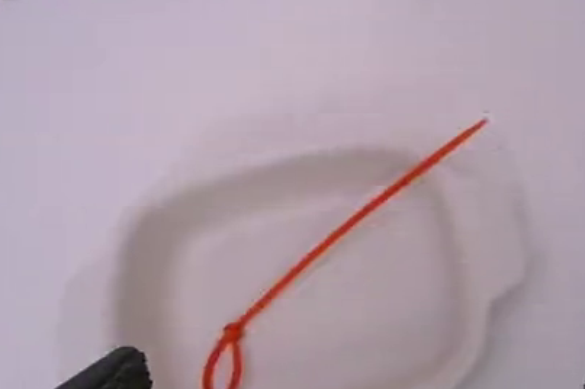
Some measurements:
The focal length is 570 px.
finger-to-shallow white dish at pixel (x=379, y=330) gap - 0.21 m
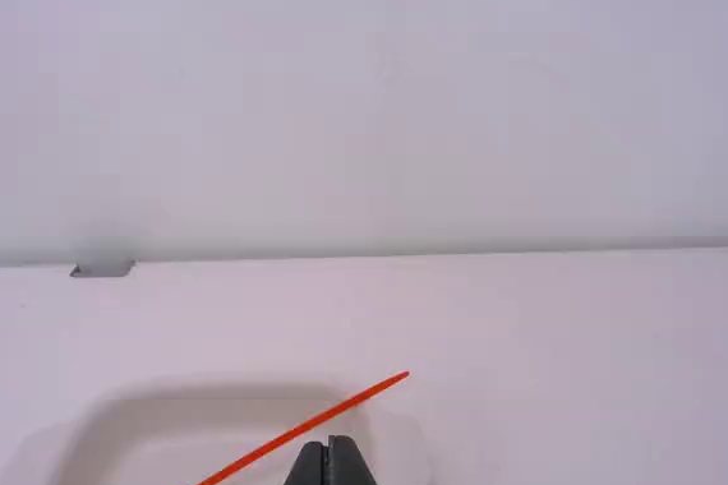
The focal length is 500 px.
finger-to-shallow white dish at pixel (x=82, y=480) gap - 0.26 m
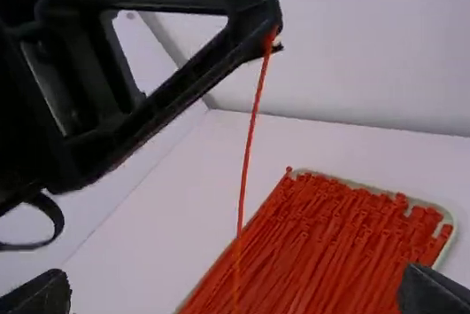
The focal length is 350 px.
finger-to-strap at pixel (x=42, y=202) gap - 0.08 m
